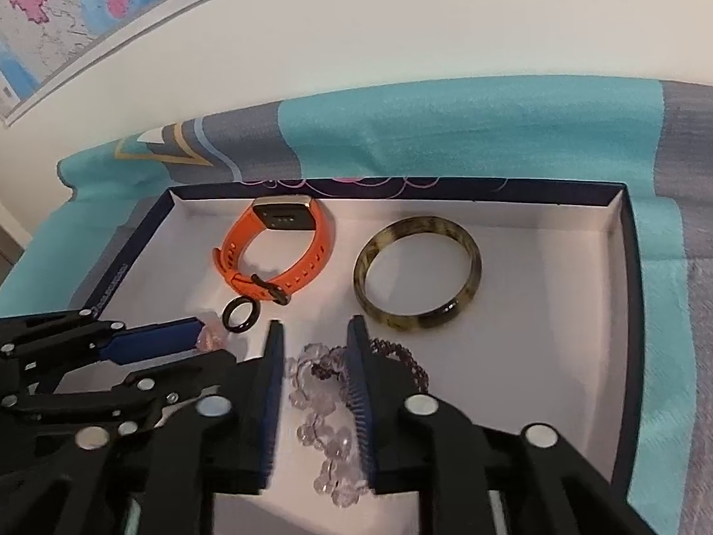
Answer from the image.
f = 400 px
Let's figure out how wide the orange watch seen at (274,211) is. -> 0.066 metres
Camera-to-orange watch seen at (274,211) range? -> 0.232 metres
